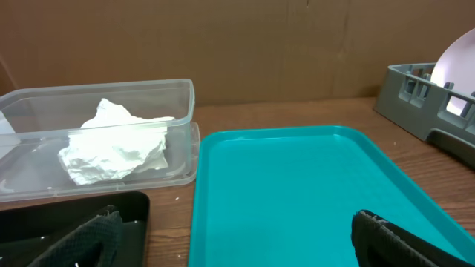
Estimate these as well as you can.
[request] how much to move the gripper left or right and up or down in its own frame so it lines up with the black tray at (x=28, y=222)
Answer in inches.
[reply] The in-plane displacement from the gripper axis to the black tray at (x=28, y=222) amounts to 9.3 inches left and 5.4 inches down.
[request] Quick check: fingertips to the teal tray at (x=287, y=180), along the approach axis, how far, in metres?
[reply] About 0.224 metres.
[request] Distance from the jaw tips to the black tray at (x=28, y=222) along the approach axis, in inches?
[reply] 5.0 inches or so.
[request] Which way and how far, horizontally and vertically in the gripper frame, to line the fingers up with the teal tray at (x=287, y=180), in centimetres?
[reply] To line the gripper up with the teal tray at (x=287, y=180) in its own frame, it should move 7.3 centimetres right and 14.9 centimetres down.
